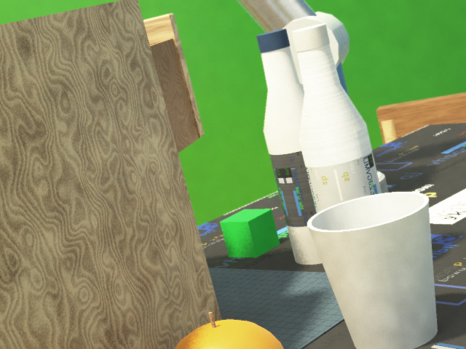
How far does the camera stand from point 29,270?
1.720 ft

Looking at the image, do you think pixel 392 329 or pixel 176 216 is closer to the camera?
pixel 392 329

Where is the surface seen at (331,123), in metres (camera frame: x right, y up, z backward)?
(0.084, 0.043, -0.801)

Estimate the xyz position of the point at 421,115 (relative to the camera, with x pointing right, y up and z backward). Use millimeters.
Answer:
(398, 124, -1998)

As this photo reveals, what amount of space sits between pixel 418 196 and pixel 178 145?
228 mm

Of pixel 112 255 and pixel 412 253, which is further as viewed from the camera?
pixel 412 253

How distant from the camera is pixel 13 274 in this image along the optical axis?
0.509 metres

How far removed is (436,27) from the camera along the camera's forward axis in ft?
14.313

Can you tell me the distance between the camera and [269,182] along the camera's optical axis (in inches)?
166.35

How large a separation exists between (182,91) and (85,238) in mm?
299

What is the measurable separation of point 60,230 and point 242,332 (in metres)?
0.130

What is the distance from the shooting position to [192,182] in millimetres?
4129

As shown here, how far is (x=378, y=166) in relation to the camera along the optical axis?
130.4cm

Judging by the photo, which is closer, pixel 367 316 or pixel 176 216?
pixel 367 316

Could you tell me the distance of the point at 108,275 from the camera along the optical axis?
61.0 centimetres

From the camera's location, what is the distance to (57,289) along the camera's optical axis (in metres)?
0.548

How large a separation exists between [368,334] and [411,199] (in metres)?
0.108
